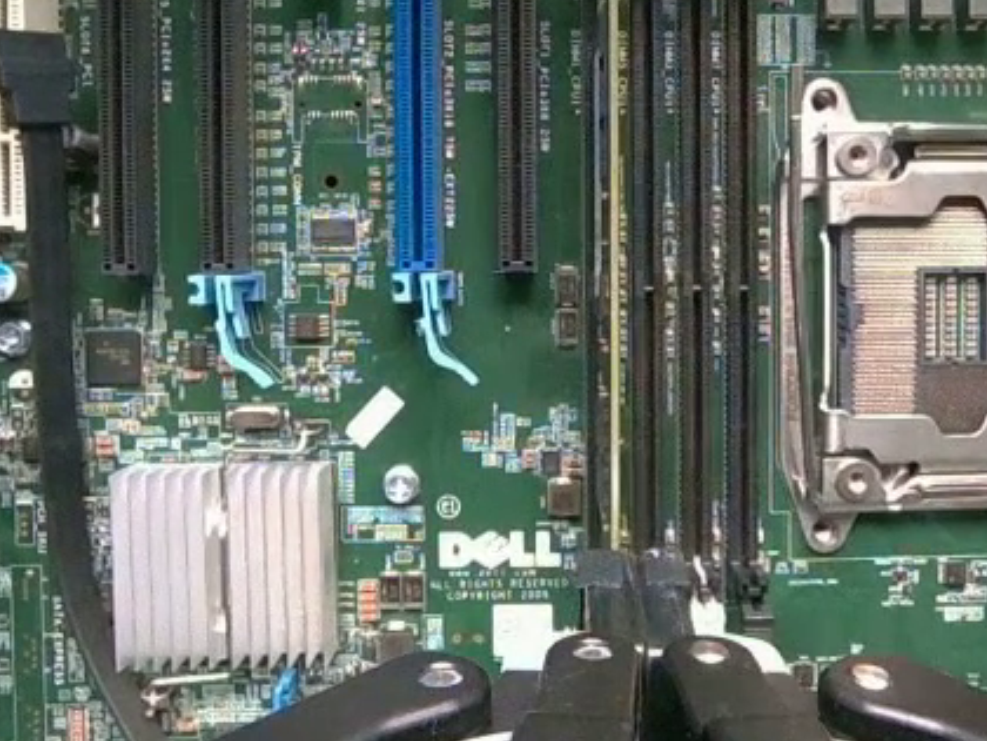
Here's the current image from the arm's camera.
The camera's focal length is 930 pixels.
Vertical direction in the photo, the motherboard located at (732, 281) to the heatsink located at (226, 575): down.
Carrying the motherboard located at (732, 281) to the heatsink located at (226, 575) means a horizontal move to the left in the frame.
